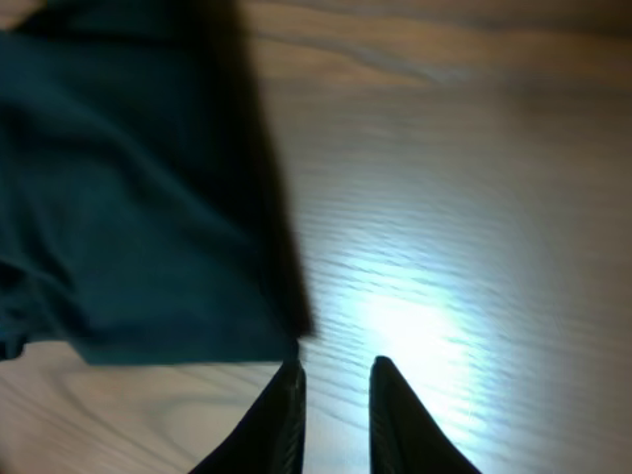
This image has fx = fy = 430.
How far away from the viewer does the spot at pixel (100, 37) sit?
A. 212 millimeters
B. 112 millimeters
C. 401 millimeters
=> A.
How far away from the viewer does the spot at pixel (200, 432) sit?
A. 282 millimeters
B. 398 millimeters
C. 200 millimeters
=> A.
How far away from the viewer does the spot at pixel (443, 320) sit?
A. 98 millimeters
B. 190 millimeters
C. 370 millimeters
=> B.
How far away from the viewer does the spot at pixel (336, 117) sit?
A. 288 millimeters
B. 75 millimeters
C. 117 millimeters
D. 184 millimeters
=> D.
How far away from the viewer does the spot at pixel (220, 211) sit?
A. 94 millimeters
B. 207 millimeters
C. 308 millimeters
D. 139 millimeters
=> B.
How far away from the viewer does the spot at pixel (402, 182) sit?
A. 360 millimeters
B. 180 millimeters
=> B.
